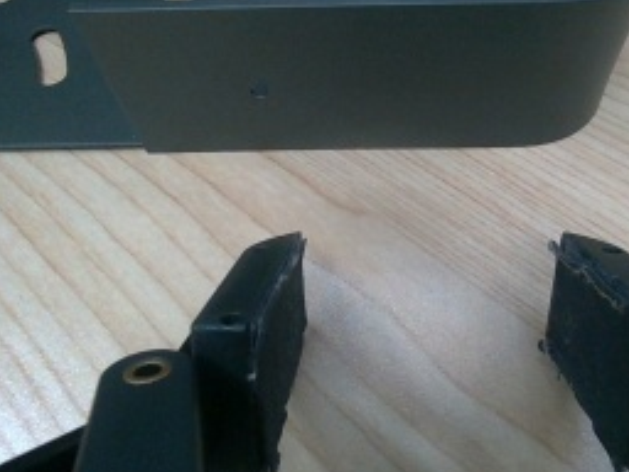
Out of the spot at [79, 35] and the spot at [463, 463], closest to the camera is the spot at [463, 463].
Measured in 3D, the distance from the spot at [79, 35] to the spot at [300, 57] is 88 millimeters.
distance from the spot at [357, 303] to the spot at [396, 183] is roughly 33 millimeters
From the spot at [357, 367] to the spot at [421, 111] it is 59 millimeters.
The z-distance from the camera to the spot at [300, 57] is 112 millimeters.
From the camera's viewpoint, the closer of the spot at [357, 367] and the spot at [396, 183] is the spot at [357, 367].
